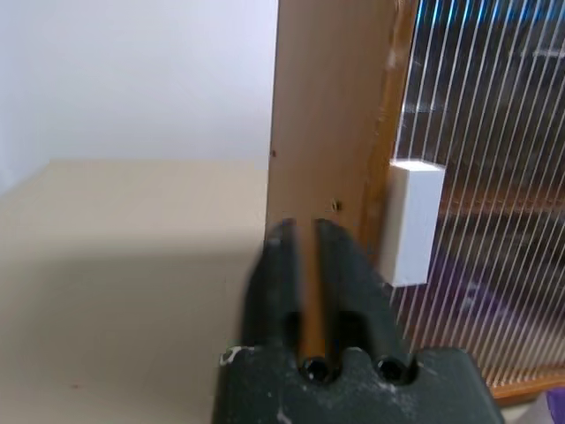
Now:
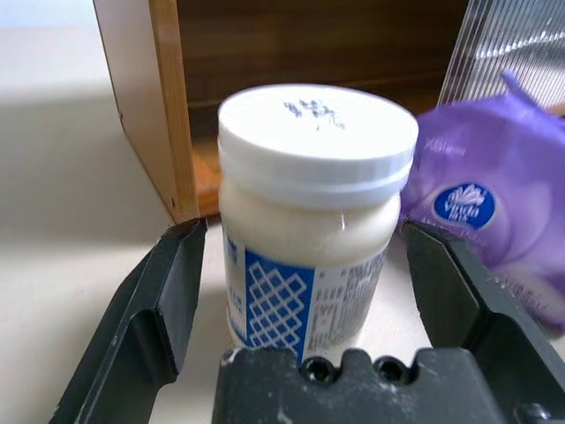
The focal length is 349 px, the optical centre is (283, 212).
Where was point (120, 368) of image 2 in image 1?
on the gripper
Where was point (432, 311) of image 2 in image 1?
on the gripper
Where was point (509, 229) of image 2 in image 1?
out of view
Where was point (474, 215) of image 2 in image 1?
out of view
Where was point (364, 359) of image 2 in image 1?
on the gripper
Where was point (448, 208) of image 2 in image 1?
out of view
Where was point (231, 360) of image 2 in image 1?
on the gripper
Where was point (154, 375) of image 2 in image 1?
on the gripper
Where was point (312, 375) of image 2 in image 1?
on the gripper
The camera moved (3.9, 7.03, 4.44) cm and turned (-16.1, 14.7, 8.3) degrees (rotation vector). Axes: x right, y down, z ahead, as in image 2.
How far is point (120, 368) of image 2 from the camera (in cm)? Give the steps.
Same point in image 1: it moves with the camera, so can't triangulate
Depth by eye ≈ 6.1 cm
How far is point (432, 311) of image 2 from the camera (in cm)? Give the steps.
Same point in image 1: it moves with the camera, so can't triangulate
Depth by eye ≈ 8.8 cm
